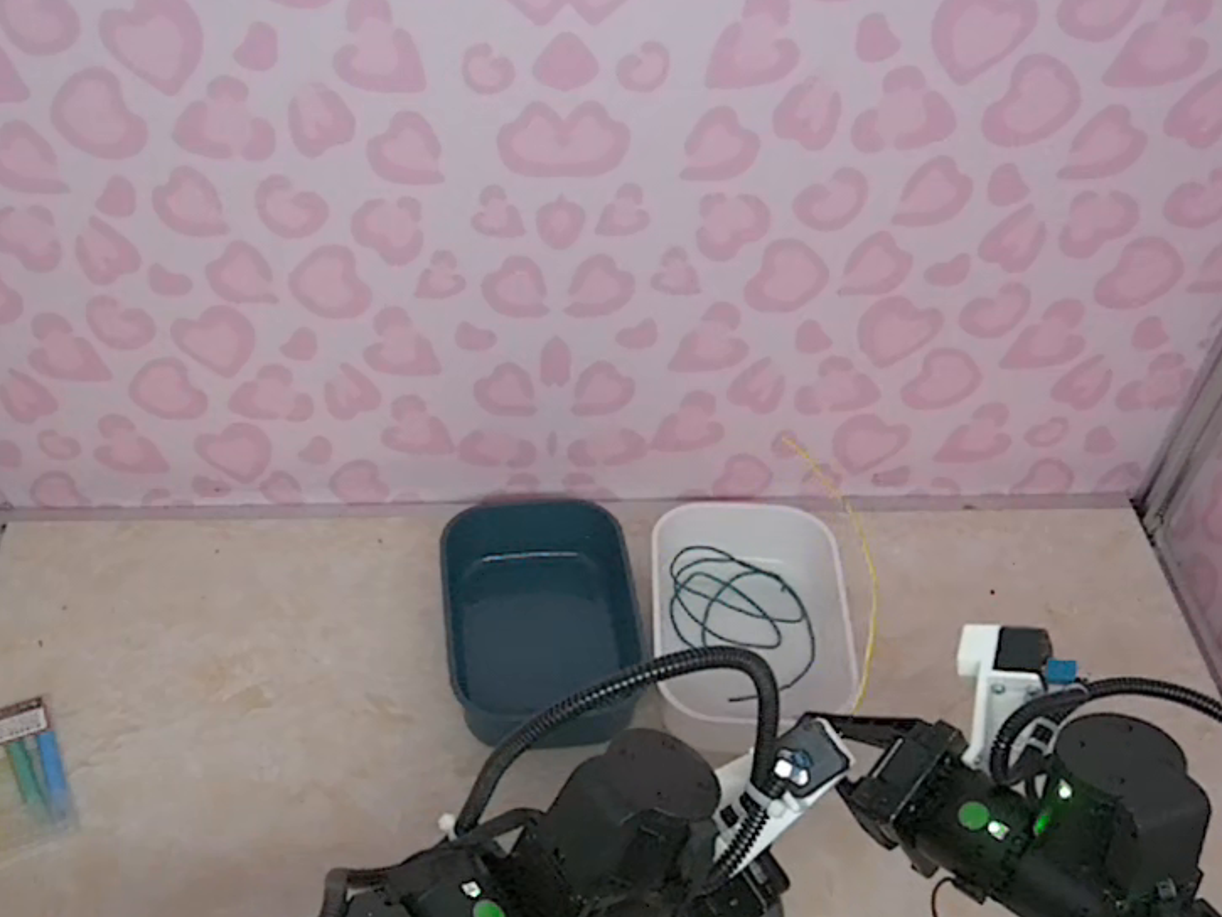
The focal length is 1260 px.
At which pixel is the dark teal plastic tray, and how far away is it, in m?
(546, 594), 1.171 m
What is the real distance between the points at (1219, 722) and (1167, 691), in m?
0.031
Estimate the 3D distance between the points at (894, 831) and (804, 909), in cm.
31.6
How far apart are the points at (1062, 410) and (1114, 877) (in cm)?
71.7
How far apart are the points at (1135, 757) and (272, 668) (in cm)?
72.4
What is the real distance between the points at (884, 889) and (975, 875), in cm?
32.9
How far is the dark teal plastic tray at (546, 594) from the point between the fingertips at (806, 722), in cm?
43.4
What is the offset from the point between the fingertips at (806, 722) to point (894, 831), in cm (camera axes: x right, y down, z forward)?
2.3, 5.1, -9.6
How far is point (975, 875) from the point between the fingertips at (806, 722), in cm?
14.1
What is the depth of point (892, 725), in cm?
72.3
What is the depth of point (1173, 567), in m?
1.249
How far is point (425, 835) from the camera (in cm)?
100.7
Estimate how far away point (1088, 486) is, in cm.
126.4
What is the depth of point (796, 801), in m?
0.625
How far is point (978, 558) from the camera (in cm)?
120.2
